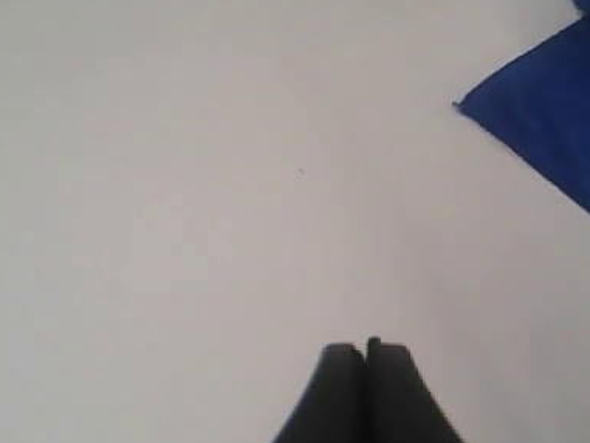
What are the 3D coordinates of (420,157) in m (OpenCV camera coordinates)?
(0.086, -0.044, 0.517)

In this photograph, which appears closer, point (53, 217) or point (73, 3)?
point (53, 217)

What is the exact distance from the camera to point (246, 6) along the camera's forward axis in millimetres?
634

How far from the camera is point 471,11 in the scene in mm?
602

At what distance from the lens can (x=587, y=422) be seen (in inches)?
15.53

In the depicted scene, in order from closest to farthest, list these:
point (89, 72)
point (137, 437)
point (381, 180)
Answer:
point (137, 437) < point (381, 180) < point (89, 72)

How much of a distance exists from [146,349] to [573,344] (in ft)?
0.800

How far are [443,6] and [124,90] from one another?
0.261 metres

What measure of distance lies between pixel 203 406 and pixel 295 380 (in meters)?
0.051

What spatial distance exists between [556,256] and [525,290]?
3.2 centimetres

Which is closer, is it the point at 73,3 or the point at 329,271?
the point at 329,271

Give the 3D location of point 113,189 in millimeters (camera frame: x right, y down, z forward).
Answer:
(-122, -22, 528)

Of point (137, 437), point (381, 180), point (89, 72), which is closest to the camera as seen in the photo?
point (137, 437)

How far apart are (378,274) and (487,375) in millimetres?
89

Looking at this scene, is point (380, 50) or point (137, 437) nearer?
point (137, 437)

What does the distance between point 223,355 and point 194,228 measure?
0.095m

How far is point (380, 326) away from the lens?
0.443 metres

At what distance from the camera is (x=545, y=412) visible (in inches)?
15.76

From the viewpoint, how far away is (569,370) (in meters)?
0.413

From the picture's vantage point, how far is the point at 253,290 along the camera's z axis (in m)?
0.468

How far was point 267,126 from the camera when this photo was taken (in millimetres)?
549

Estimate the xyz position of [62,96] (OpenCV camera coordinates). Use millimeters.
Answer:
(-174, -94, 590)

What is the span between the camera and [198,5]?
0.642 metres
